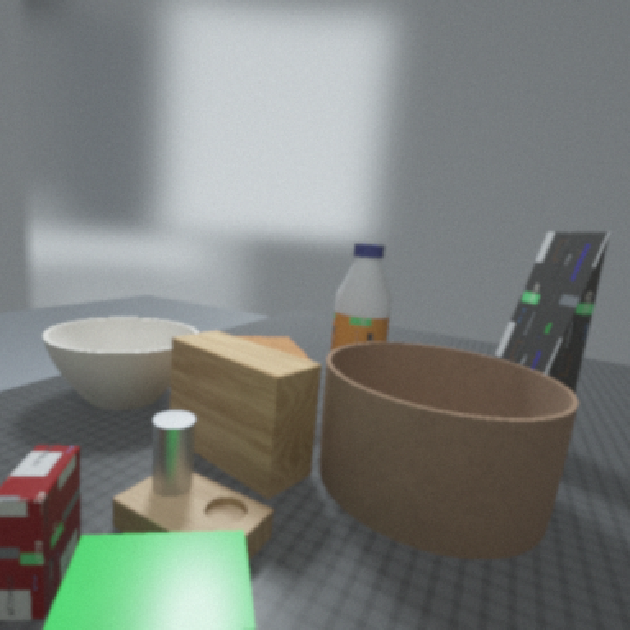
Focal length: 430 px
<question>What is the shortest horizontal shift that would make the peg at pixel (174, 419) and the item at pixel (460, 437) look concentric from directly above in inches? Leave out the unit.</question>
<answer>7.5</answer>
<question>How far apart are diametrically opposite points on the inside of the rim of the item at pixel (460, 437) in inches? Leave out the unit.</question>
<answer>6.3</answer>
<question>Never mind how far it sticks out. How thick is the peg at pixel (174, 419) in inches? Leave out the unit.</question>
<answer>1.0</answer>
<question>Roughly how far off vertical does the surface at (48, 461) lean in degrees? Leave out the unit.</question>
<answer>90</answer>
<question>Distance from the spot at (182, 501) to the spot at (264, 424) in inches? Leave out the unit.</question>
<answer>2.7</answer>
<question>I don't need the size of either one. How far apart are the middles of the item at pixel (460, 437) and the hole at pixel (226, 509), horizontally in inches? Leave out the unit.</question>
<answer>6.5</answer>
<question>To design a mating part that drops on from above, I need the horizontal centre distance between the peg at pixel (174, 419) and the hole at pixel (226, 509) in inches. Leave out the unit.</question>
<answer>1.6</answer>
